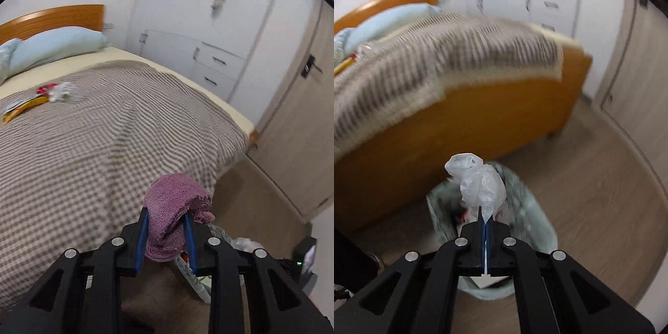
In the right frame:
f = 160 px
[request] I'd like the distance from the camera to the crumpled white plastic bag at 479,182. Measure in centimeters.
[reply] roughly 12.9 cm
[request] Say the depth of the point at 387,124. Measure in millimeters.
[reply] roughly 211 mm
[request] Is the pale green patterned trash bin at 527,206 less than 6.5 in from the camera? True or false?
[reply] false
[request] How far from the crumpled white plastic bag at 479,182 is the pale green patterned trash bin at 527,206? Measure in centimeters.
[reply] roughly 21.4 cm
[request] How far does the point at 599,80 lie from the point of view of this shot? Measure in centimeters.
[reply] roughly 73.6 cm
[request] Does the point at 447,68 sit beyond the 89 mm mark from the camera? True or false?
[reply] true
